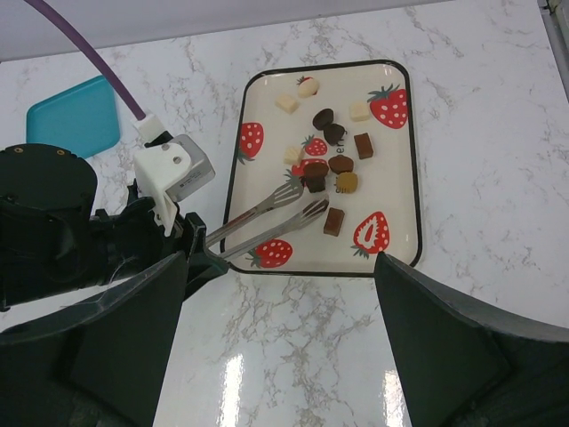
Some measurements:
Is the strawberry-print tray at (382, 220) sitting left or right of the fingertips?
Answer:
right
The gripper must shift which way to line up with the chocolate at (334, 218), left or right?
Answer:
right
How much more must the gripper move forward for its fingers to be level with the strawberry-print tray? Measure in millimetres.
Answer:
213
